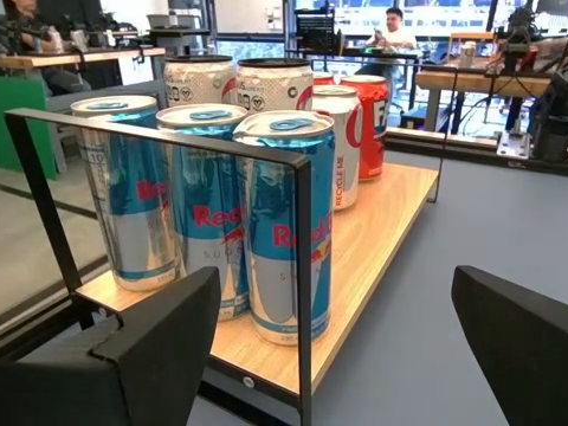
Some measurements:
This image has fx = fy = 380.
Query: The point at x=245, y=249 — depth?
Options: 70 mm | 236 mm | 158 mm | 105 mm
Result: 236 mm
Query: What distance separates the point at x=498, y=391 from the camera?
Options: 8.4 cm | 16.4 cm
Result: 8.4 cm
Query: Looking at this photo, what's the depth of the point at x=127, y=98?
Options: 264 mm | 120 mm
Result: 264 mm
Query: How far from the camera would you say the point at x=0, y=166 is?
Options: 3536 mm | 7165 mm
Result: 3536 mm
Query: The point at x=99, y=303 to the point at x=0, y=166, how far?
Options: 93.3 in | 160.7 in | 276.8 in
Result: 160.7 in
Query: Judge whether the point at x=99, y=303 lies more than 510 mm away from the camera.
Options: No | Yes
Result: No
